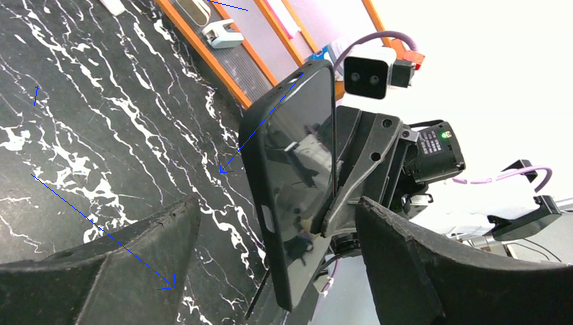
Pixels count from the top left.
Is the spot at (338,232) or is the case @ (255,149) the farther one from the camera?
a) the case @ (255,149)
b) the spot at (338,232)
b) the spot at (338,232)

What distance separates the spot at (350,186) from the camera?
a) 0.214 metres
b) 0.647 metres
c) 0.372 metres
a) 0.214 metres

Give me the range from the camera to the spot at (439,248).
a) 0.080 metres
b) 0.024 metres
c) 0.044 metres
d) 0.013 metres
a) 0.080 metres

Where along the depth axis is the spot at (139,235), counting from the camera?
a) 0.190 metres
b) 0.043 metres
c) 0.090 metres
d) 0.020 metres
c) 0.090 metres

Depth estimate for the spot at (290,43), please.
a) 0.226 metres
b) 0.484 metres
b) 0.484 metres

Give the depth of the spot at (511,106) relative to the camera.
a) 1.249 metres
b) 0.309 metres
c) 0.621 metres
c) 0.621 metres

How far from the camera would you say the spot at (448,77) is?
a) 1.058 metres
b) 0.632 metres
b) 0.632 metres

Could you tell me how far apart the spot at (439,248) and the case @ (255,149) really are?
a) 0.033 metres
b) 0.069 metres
b) 0.069 metres

